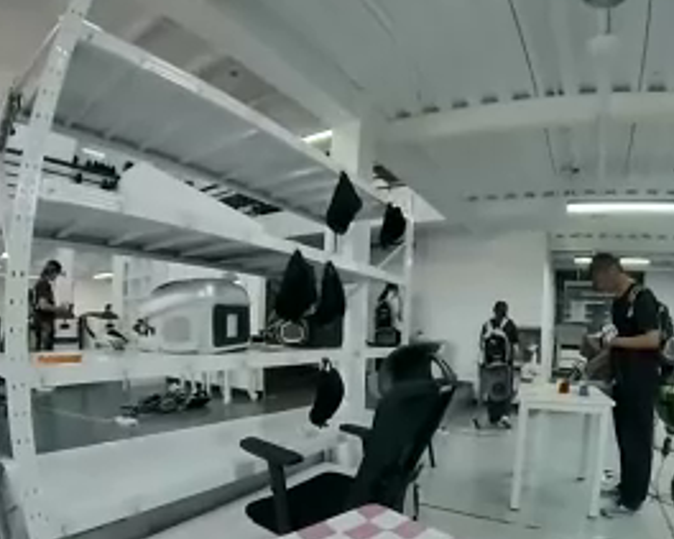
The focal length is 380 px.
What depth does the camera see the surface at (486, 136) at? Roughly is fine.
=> 326 cm
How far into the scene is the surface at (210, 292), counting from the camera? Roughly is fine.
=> 129 cm
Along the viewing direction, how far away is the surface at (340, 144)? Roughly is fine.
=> 282 cm
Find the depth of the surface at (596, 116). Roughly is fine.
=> 233 cm
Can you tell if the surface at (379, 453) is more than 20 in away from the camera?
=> Yes
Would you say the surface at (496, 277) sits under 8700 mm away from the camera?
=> Yes
